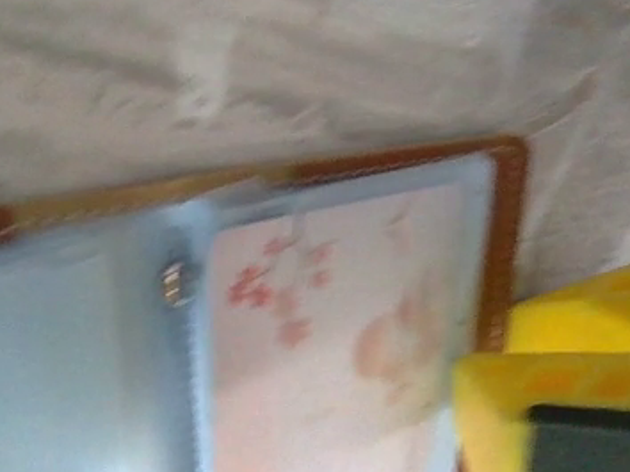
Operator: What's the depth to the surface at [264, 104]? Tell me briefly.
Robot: About 10.9 centimetres from the camera.
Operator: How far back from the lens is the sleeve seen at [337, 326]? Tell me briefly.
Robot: The sleeve seen at [337, 326] sits about 12.3 centimetres away.
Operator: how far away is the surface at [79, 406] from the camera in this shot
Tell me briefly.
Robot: Maybe 10.1 centimetres.
